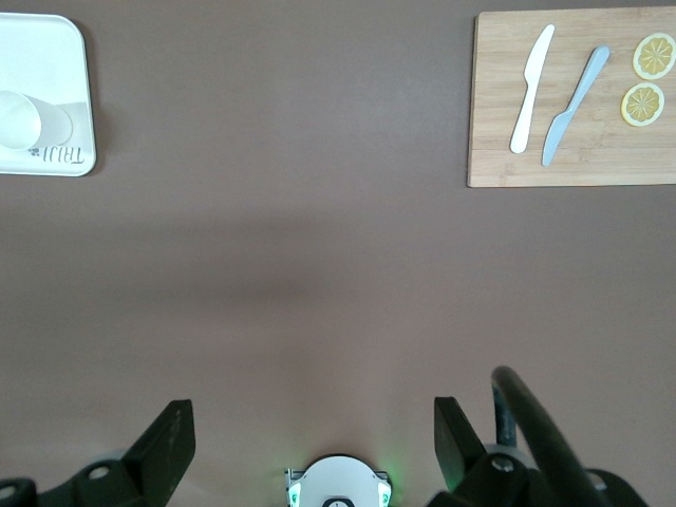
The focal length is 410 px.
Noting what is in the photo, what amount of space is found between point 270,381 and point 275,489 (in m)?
0.228

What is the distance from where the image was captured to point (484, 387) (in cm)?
70.7

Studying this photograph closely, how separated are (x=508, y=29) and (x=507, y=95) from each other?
89mm

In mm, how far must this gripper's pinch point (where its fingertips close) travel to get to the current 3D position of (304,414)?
605

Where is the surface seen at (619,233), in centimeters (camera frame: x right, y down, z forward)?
(44.1, -3.4, 64.1)

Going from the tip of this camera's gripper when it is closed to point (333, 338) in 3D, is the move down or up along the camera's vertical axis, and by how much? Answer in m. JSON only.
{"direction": "down", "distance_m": 0.080}

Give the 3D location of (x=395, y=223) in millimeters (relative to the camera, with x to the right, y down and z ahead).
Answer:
(86, -50, 641)

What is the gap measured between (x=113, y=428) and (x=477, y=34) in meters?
0.885

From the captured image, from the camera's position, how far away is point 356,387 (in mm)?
709

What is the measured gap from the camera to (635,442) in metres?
0.729

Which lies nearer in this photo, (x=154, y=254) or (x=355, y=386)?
(x=154, y=254)

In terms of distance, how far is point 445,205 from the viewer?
63.3cm

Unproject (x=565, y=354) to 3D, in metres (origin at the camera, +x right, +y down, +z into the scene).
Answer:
(0.383, 0.169, 0.690)

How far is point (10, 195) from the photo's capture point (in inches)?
25.01

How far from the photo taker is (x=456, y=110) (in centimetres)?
60.0

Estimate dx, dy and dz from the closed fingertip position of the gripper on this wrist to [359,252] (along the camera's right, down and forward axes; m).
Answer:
(0.041, -0.063, 0.489)

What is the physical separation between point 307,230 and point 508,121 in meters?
0.339

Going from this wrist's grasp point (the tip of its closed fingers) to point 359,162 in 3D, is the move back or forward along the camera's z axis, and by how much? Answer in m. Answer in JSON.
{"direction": "forward", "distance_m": 0.455}

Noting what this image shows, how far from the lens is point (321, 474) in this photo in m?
0.718

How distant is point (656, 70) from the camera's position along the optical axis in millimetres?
581

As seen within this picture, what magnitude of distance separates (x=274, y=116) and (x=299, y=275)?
24.6 centimetres

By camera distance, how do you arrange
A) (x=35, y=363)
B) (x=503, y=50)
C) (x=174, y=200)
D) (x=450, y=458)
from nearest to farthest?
(x=450, y=458)
(x=503, y=50)
(x=174, y=200)
(x=35, y=363)

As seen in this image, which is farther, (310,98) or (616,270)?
(616,270)

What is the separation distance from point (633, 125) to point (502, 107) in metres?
0.199

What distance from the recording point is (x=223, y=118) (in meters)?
0.606

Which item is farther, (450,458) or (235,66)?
(235,66)

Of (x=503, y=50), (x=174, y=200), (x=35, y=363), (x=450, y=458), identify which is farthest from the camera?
(x=35, y=363)
